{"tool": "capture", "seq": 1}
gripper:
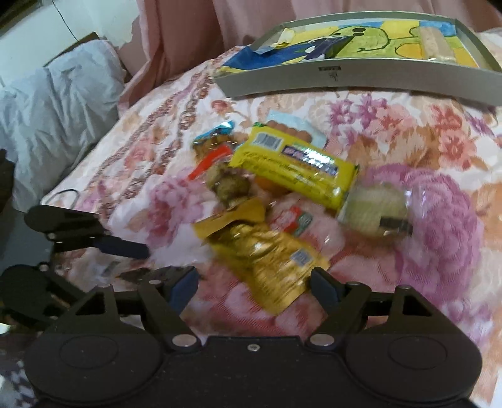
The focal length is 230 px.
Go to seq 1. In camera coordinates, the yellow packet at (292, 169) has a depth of 195 millimetres.
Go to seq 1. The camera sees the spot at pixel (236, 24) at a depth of 511 millimetres.
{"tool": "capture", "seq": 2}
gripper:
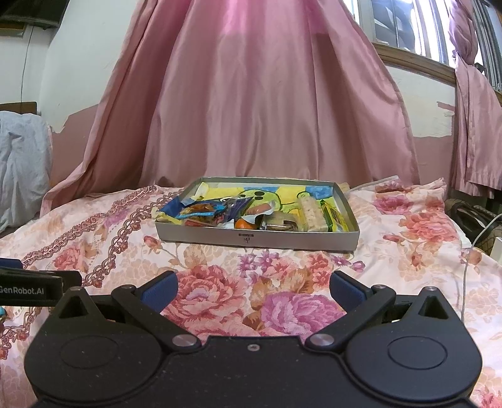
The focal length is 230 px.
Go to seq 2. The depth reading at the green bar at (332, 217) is 395 millimetres.
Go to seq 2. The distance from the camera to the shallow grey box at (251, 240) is 377 millimetres.
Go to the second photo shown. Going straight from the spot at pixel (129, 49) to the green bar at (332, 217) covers 710 millimetres.
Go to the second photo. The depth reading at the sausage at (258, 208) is 403 millimetres.
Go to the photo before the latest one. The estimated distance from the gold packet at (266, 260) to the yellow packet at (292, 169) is 87 millimetres.
